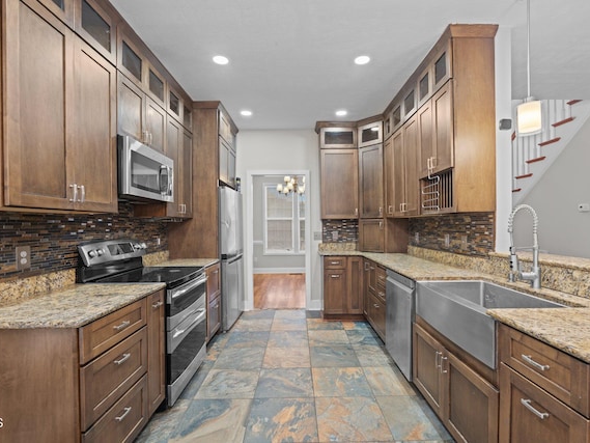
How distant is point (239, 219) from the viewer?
401 centimetres

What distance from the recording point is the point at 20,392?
1.27 meters

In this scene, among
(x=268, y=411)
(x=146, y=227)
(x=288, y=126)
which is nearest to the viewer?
(x=268, y=411)

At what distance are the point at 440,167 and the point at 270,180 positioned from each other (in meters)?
5.25

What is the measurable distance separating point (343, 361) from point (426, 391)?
87cm

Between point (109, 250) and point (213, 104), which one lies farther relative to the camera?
point (213, 104)

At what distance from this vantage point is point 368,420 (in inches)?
75.7

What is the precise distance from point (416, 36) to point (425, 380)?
2.45 meters

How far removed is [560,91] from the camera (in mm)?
3247

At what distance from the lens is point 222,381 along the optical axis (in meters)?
2.44

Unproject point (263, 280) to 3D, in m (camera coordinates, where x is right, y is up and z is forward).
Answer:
(-0.68, -1.29, 6.67)

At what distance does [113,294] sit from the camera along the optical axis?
5.67ft

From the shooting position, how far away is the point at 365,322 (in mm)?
3848

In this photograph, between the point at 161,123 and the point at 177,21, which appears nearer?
the point at 177,21

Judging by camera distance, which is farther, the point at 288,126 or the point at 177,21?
the point at 288,126

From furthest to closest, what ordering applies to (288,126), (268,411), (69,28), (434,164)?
(288,126)
(434,164)
(268,411)
(69,28)

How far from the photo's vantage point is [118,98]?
203cm

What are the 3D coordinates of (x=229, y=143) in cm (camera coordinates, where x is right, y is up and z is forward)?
(-85, 102, 400)

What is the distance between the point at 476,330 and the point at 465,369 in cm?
25

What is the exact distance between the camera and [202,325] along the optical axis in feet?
8.69

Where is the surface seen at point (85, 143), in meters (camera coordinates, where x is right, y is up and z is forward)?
(-1.16, 0.43, 1.71)

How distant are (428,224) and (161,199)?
109 inches

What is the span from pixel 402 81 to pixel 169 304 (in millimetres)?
2865
